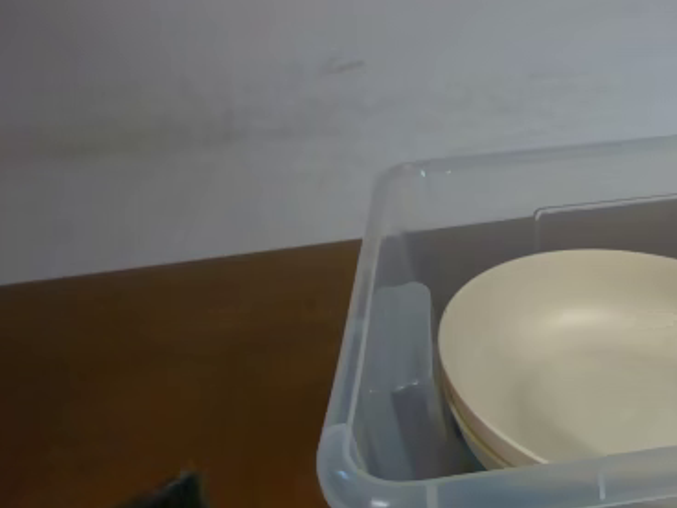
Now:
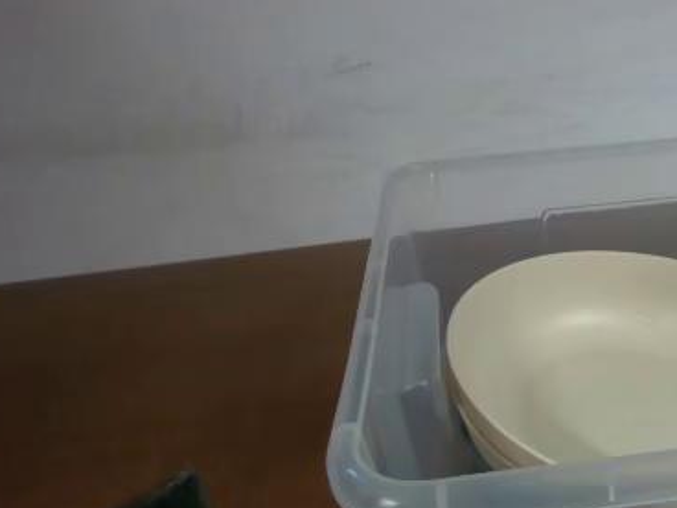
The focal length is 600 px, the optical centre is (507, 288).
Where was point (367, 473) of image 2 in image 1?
[357, 475]
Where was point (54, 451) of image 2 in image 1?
[43, 455]
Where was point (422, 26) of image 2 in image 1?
[412, 25]
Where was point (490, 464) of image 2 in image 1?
[483, 464]
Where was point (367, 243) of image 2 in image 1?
[358, 244]
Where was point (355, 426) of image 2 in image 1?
[346, 427]
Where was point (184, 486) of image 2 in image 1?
on the gripper
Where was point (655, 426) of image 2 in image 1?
[648, 424]
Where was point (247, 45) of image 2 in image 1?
[236, 44]
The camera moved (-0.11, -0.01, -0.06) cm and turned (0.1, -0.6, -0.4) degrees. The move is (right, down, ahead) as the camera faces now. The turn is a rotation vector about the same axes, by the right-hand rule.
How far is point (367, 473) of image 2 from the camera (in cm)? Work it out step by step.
Match in image 1: (357, 475)
Lens distortion: small
Corrected for the turn = (357, 475) rotated by (-0.1, 0.6, 0.4) degrees = (362, 475)
Parallax in x = 362 - 367 = -5 px, too small to triangulate
Depth ≈ 15.8 cm
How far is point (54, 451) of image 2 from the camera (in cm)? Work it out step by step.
Match in image 1: (43, 455)
Lens distortion: too large to triangulate
Depth ≈ 36.7 cm
